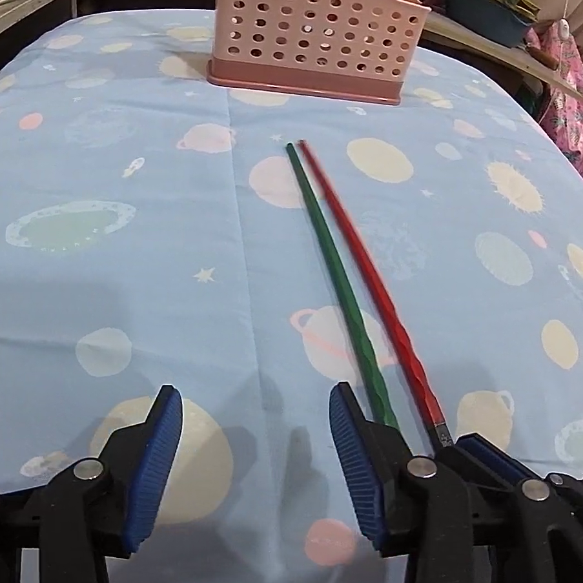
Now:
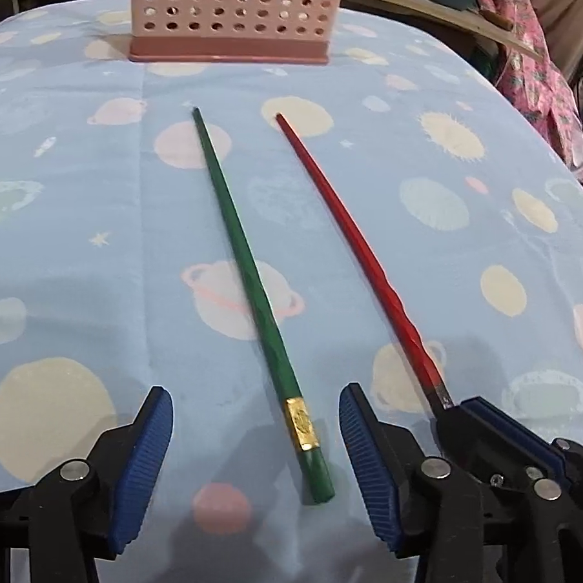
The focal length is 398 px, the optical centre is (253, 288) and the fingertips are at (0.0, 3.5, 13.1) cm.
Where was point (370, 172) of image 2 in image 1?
[448, 224]
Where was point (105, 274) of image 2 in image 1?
[212, 313]
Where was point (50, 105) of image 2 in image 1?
[133, 122]
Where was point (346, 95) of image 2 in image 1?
[421, 141]
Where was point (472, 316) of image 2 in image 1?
[535, 368]
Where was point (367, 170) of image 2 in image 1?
[445, 222]
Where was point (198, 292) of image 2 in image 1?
[307, 338]
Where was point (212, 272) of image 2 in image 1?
[318, 317]
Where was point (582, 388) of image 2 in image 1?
out of view
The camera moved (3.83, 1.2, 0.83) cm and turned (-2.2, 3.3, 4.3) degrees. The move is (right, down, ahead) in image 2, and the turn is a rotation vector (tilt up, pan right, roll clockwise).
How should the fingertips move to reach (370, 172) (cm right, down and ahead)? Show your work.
Same point in image 1: (448, 224)
Lens distortion: too large to triangulate
Estimated depth: about 23.5 cm
Right of the camera: about 7.3 cm
Down from the camera: about -7.2 cm
From the fingertips = (right, down, depth) - fingertips = (7.3, -7.2, 23.5) - (0.0, 3.5, 13.1) = (7.3, -10.7, 10.4) cm
If I closed now, would that point be between the fingertips? no
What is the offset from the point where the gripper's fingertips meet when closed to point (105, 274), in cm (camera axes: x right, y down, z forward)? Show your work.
Same point in image 1: (212, 313)
Lens distortion: too large to triangulate
Estimated depth: about 16.9 cm
Right of the camera: about -6.6 cm
Down from the camera: about -0.6 cm
From the fingertips = (right, down, depth) - fingertips = (-6.6, -0.6, 16.9) - (0.0, 3.5, 13.1) = (-6.6, -4.1, 3.8) cm
If I closed now, would that point be between the fingertips? no
